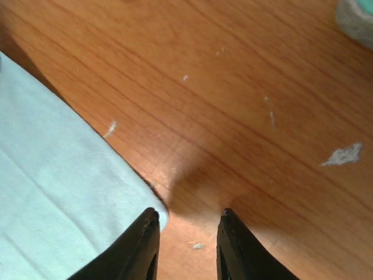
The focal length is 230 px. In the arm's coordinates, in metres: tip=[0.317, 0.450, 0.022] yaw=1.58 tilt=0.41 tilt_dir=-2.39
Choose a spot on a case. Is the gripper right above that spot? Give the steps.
Case: pixel (355, 17)
Spot straight below the gripper: (194, 209)
Error right in the image: about 0.050 m
Error up in the image: about 0.070 m
Image right, in the arm's axes = (cos(yaw), sin(yaw)) = (cos(1.58), sin(1.58)) = (-0.009, 1.000)
Image up, in the arm's axes = (-sin(yaw), cos(yaw)) = (-1.000, -0.009)
Move = error right * image right + error up * image up = 0.050 * (-0.009, 1.000) + 0.070 * (-1.000, -0.009) = (-0.070, 0.049) m
New position = tip + move = (0.317, 0.450) + (-0.070, 0.049) = (0.247, 0.499) m
Length of the move = sqrt((-0.070)^2 + 0.049^2) = 0.085 m
Lined up (within 0.02 m)? 0.085 >= 0.02, so no
